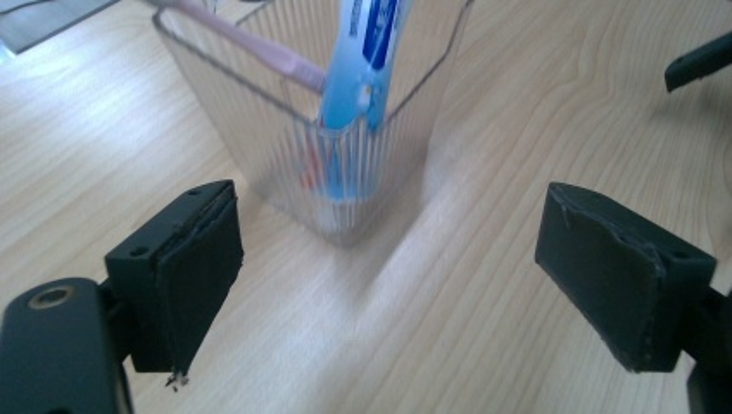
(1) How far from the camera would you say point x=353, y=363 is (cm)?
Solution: 18.7
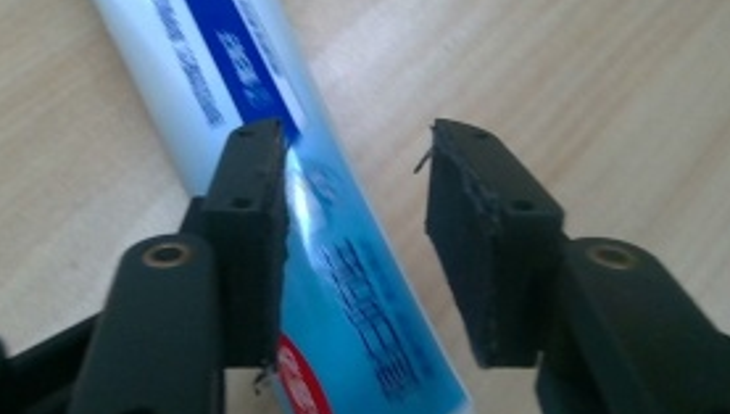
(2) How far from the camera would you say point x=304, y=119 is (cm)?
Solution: 12.9
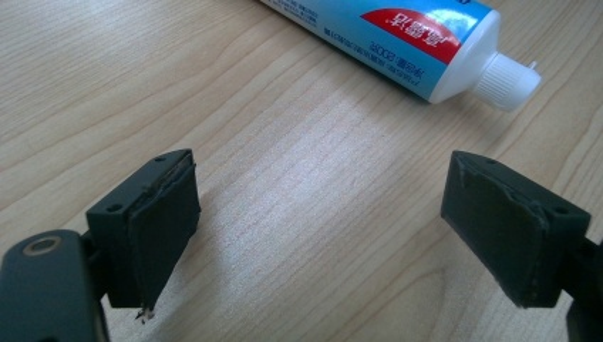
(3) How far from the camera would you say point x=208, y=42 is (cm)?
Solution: 14.1
